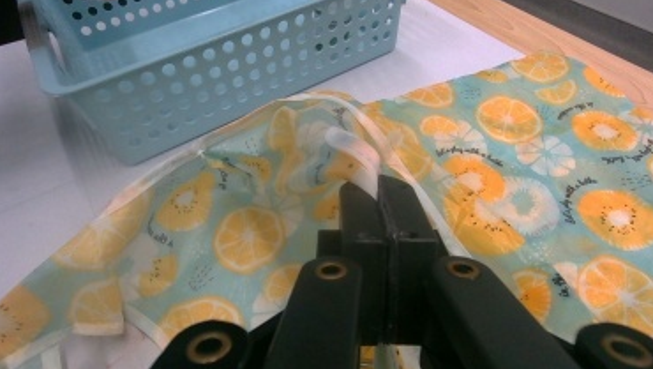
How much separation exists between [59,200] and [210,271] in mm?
145

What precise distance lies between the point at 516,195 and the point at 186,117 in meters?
0.246

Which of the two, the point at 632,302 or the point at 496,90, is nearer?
the point at 632,302

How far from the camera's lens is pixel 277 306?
0.731 feet

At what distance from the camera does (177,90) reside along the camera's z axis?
275 millimetres

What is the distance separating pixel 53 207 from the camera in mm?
286

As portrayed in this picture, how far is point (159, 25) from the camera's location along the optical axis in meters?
0.429

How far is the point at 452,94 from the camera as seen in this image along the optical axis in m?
0.317

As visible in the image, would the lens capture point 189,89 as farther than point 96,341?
Yes

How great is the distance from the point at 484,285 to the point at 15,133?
0.410 metres

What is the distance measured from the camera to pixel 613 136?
278mm

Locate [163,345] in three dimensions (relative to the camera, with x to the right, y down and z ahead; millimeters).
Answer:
(-90, 89, 214)

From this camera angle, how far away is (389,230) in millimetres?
85

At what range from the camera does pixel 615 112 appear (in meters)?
0.294

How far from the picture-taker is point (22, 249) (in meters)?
0.265

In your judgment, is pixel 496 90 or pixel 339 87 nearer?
pixel 496 90

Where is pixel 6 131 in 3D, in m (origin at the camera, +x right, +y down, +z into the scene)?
(-0.280, -0.046, 0.342)

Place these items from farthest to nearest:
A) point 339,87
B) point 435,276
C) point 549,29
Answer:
point 549,29 → point 339,87 → point 435,276

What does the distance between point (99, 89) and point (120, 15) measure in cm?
21.4

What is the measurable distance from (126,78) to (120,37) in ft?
0.701

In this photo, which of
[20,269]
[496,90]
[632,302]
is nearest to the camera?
[632,302]

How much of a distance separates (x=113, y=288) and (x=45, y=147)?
0.175 m

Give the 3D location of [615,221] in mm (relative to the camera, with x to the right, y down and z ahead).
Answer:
(184, 24, 237)
